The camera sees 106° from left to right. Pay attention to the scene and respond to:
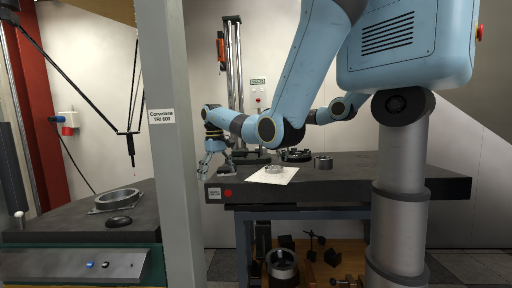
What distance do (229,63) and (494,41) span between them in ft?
3.90

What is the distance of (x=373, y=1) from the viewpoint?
0.36 meters

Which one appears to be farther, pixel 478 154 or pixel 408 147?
pixel 478 154

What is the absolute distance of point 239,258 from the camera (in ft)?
3.56

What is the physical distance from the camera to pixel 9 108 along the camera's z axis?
148.2 centimetres

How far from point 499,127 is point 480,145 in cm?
51.3

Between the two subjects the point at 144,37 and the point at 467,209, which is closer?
the point at 144,37

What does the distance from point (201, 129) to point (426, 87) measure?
57.65 inches

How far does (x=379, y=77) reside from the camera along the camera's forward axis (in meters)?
0.37

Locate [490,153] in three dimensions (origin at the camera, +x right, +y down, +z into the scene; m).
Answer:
(1.833, 0.074, 1.514)

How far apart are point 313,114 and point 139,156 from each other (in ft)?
5.09

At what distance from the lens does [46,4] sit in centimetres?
157.1

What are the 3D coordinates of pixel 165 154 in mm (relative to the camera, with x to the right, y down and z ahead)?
(-330, 38, 707)

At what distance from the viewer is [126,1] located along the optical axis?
3.684ft

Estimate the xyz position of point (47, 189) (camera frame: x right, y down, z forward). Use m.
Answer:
(-1.737, 0.379, 1.614)

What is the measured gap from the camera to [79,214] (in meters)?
0.95

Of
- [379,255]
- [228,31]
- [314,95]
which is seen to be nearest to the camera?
[314,95]

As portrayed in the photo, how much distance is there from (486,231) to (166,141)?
251.2 centimetres

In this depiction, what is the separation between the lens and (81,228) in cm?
81.8

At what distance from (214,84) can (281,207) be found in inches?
43.28

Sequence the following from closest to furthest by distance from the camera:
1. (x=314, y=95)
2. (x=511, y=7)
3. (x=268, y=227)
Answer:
(x=314, y=95) < (x=511, y=7) < (x=268, y=227)

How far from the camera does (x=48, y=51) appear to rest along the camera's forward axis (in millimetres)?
1624

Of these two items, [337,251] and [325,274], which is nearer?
[325,274]
